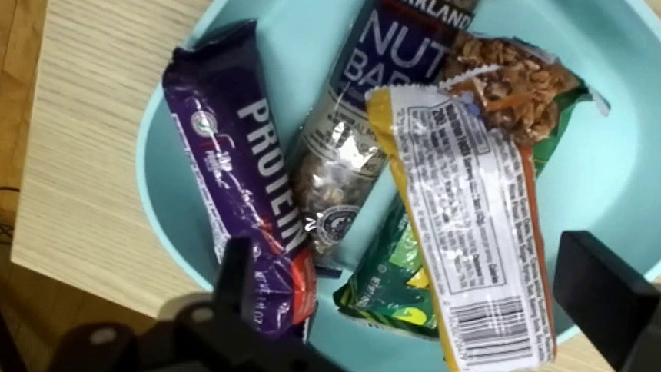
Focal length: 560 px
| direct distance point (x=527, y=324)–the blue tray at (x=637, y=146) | 80 millimetres |
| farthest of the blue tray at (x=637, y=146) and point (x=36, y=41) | point (x=36, y=41) |
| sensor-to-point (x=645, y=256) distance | 225 millimetres |
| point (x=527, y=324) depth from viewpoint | 201 millimetres |
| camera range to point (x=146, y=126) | 211 millimetres |
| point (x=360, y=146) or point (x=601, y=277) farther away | point (x=360, y=146) |
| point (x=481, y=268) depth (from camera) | 193 millimetres |
